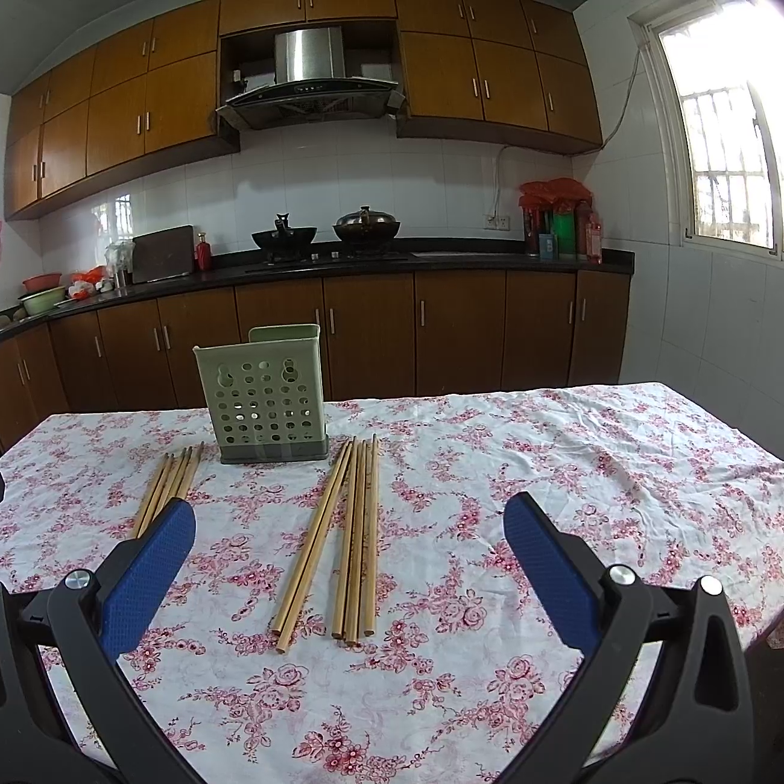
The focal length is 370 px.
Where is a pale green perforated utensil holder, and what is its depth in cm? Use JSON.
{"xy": [262, 388], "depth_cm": 37.3}
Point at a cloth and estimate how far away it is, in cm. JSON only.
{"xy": [463, 668], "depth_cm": 17.4}
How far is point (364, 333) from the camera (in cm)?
152.5
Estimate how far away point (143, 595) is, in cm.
7.1
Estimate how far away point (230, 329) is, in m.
1.503
